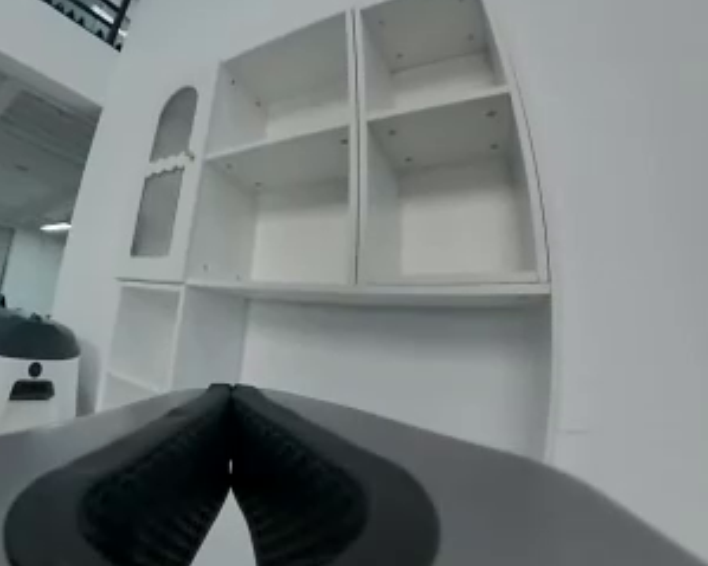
The surface at (507, 441) has a depth from the camera of 715mm.
The surface at (344, 81) has a depth from the camera of 945mm.
The surface at (15, 313) has a depth from the camera of 849mm.
The surface at (522, 363) has a depth from the camera of 728mm.
The surface at (79, 292) has a depth from the camera of 1340mm.
The surface at (425, 245) has a depth from the camera of 823mm.
